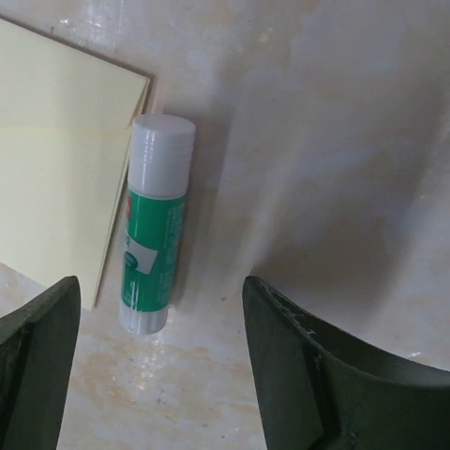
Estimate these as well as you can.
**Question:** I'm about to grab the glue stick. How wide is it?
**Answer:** To grasp the glue stick, the gripper must open about 19mm.

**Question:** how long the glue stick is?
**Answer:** The estimated length of the glue stick is 83mm.

